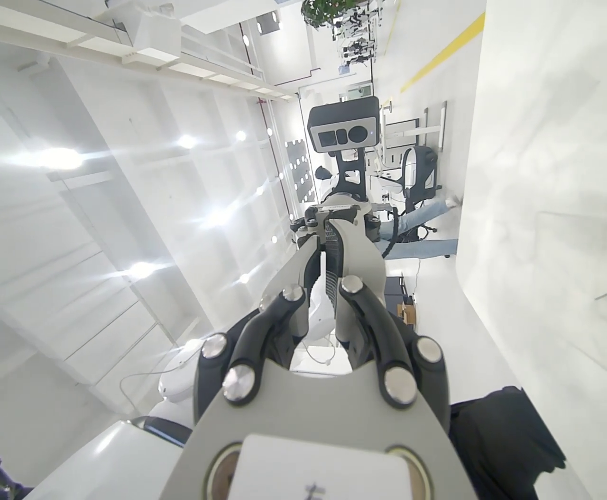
(1) Who's farther from the camera here, point [233, 357] or point [426, 166]?
Solution: Point [426, 166]
(2) Which is further into the scene, point [109, 219] or point [429, 156]?
Solution: Point [109, 219]
(3) Note to self: check how much farther point [97, 110] is from the camera than point [507, 347]. Measure in m.
Solution: 3.18 m
(4) Based on this photo, what's the distance between point [507, 347] and point [429, 156] (m)?
Solution: 2.58 m
(5) Compute the norm of the vector from point [526, 189] to point [109, 219]. Measure in m.
Solution: 5.17 m
(6) Distance, point [426, 166] to point [97, 110] (m)?
Solution: 5.14 m
(7) Can you tell how far point [526, 189] is from the camera (m)?
Solution: 0.23 m
